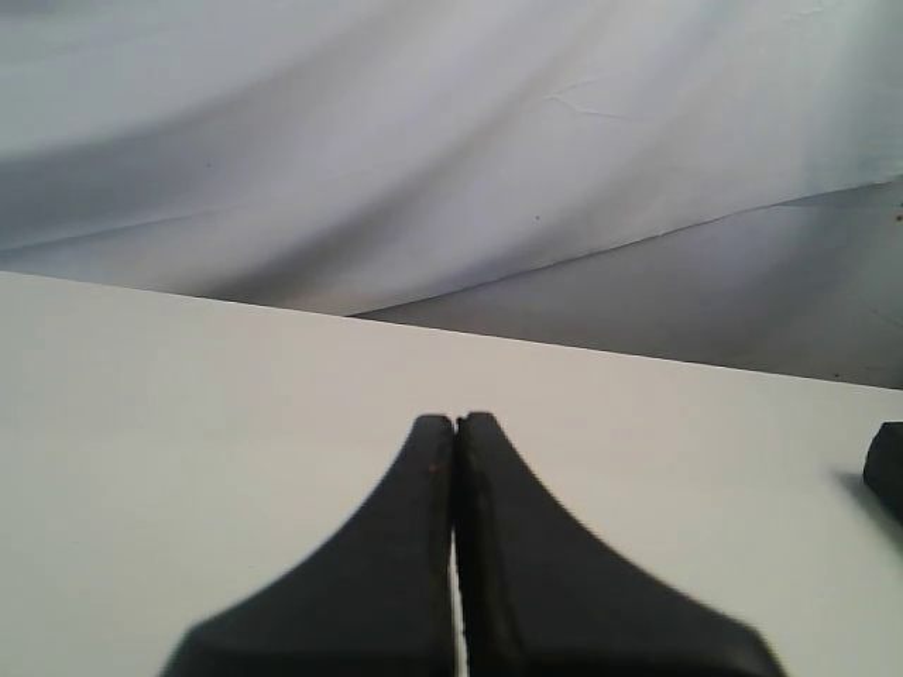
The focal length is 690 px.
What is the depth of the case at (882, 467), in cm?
51.8
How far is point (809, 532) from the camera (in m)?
0.48
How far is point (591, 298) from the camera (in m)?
0.94
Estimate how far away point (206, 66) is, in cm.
79.9
